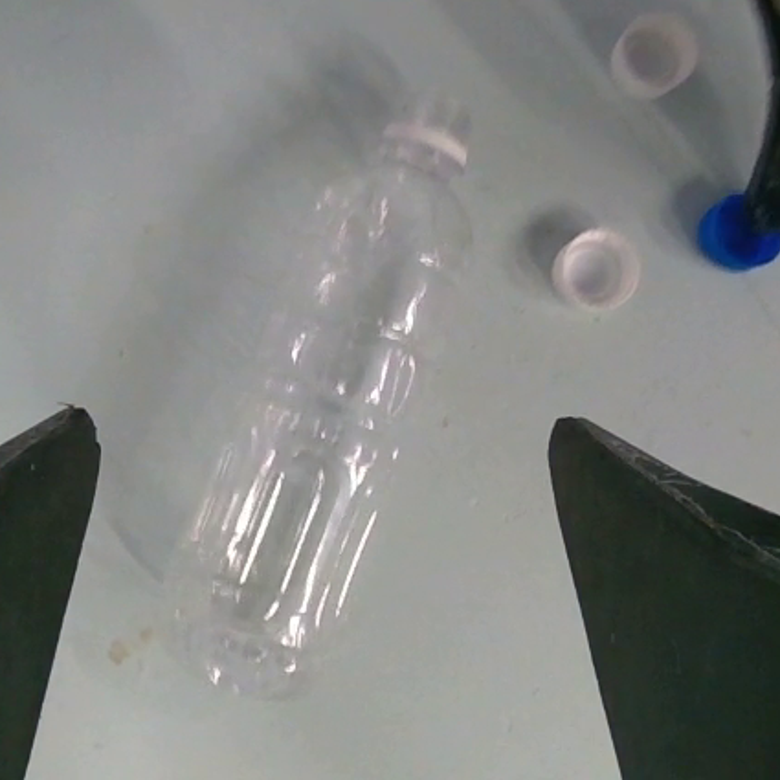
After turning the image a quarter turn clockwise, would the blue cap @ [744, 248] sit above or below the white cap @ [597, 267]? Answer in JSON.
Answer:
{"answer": "below"}
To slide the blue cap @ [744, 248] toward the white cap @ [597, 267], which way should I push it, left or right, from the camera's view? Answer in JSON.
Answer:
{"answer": "left"}
